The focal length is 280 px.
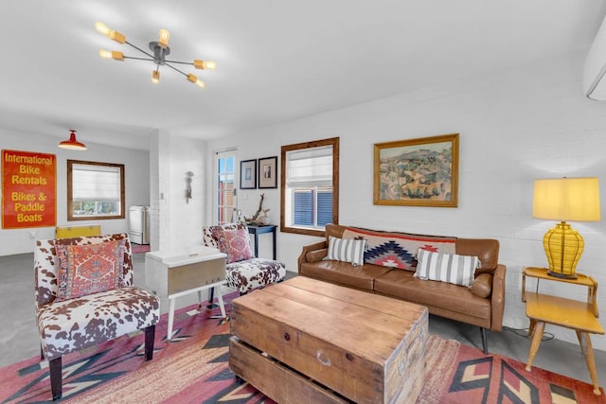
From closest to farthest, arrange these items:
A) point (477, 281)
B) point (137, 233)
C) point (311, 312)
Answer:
point (311, 312), point (477, 281), point (137, 233)

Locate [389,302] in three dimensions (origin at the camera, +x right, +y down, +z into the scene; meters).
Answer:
(0.59, 0.69, 1.91)

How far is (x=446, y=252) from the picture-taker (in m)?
2.74

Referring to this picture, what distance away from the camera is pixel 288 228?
446 centimetres

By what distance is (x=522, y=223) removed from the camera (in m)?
2.58

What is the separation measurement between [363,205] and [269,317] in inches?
91.5

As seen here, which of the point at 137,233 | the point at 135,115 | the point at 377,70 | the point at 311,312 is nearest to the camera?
the point at 311,312

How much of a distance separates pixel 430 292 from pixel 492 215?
42.5 inches

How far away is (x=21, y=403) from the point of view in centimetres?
160

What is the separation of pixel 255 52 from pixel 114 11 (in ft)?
3.29

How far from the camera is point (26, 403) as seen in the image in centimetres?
160

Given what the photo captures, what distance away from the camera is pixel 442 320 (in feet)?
8.95

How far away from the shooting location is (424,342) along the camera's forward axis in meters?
1.70

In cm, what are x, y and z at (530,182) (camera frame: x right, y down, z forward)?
(208, -18, 254)

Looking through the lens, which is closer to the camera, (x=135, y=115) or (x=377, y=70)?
(x=377, y=70)

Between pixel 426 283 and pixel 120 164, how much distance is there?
287 inches

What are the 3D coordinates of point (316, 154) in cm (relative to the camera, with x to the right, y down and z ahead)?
(21, -71, 415)

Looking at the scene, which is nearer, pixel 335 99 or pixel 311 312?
pixel 311 312

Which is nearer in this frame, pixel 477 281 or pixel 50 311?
pixel 50 311

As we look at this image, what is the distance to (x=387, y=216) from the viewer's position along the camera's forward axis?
3.45 meters

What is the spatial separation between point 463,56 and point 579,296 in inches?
89.2

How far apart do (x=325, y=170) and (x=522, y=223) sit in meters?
2.36

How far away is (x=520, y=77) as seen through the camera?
8.51ft
